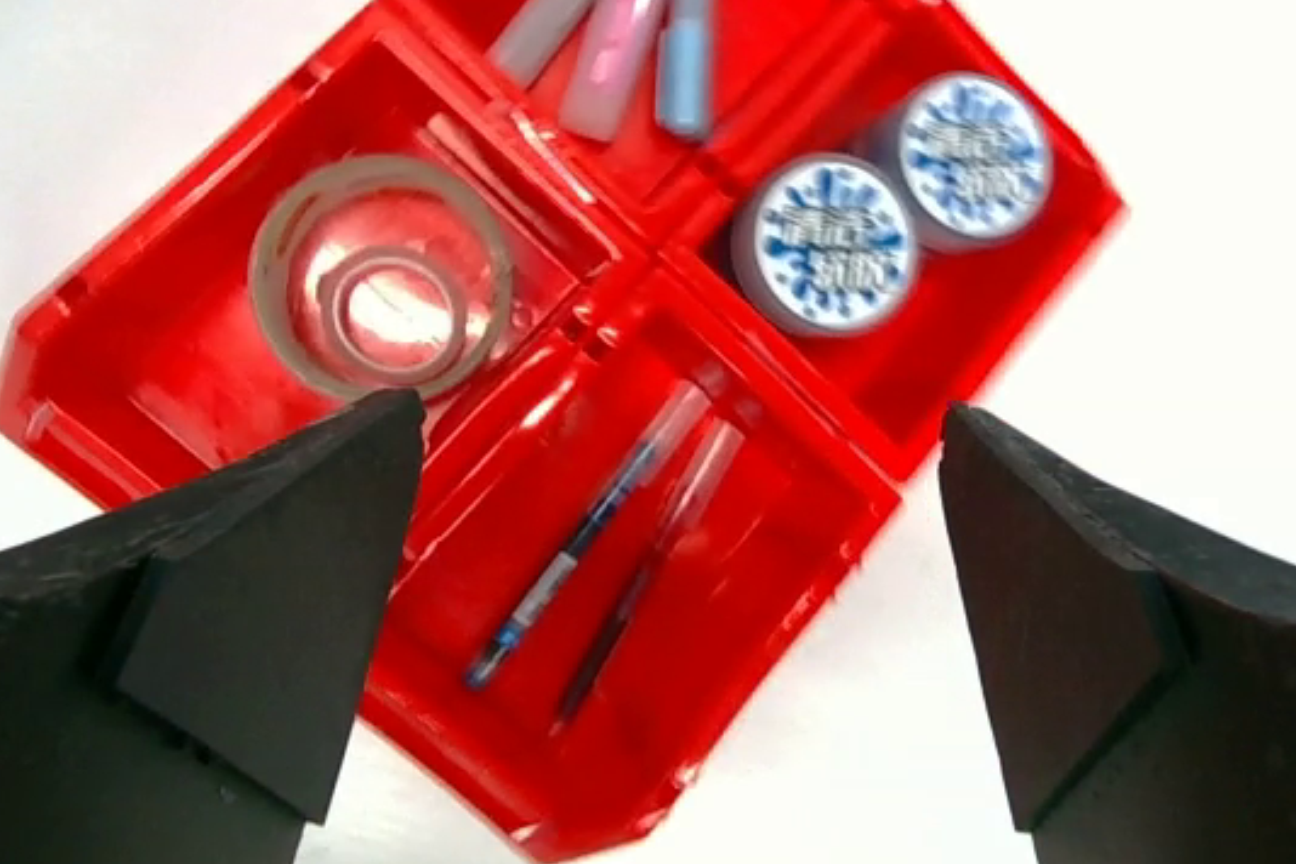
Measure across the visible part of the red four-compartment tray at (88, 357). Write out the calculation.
Actual size: about 23.7 cm
Opposite edges: (312, 55), (882, 527)
Size in pixels = sqrt((882 - 312)^2 + (527 - 55)^2) = 740 px
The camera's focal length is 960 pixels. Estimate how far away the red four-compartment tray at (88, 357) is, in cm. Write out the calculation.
Depth = focal length * actual size / size in pixels = 960 * 23.7 / 740 = 30.7 cm
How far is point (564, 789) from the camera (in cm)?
33.9
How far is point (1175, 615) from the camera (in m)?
0.073
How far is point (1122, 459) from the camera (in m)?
0.443
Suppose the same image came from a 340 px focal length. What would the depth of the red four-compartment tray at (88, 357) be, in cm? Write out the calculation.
Depth = focal length * actual size / size in pixels = 340 * 23.7 / 740 = 10.9 cm
